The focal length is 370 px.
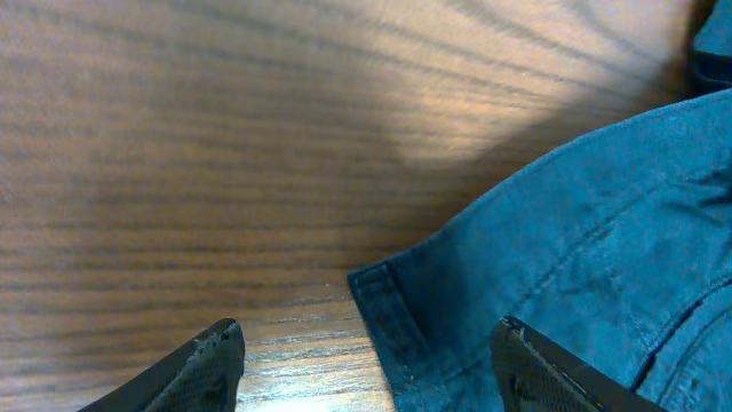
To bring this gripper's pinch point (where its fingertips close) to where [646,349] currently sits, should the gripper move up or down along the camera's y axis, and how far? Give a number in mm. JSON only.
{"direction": "down", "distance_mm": 34}

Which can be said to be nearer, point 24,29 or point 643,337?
point 24,29

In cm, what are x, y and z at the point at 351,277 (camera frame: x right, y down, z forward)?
(-0.6, 2.4, 12.7)

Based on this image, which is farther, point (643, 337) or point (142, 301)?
point (643, 337)

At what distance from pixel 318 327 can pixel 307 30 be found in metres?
0.102

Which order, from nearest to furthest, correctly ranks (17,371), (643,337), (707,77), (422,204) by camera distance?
1. (17,371)
2. (422,204)
3. (643,337)
4. (707,77)

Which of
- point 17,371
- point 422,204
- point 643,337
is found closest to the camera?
point 17,371

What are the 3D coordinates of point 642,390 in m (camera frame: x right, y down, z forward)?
(0.128, 0.086, 0.172)

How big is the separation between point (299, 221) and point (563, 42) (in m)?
0.151

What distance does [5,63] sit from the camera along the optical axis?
9.9cm

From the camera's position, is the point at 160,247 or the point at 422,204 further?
the point at 422,204

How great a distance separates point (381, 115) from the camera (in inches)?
5.40

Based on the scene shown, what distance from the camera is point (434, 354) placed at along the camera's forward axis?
13.6 centimetres

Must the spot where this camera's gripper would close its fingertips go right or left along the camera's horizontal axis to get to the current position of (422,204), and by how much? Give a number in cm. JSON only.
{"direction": "right", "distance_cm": 2.1}

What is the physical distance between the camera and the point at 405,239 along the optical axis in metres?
0.136

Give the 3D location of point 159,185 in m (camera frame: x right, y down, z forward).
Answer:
(-0.062, -0.006, 0.109)

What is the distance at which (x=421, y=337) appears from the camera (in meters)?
0.134

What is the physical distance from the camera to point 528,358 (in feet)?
0.254

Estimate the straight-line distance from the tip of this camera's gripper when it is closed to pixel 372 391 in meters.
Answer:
0.043

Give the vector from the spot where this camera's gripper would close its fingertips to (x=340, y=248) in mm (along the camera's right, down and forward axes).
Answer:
(-9, -19, 32)

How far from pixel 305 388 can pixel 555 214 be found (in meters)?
0.119

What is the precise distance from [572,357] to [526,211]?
0.087 m

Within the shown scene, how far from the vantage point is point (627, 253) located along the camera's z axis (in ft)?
0.567

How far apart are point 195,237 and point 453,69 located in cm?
11.5

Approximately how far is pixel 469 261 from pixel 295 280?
0.214ft

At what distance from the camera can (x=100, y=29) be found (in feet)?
0.351

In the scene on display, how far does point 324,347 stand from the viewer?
0.401 ft
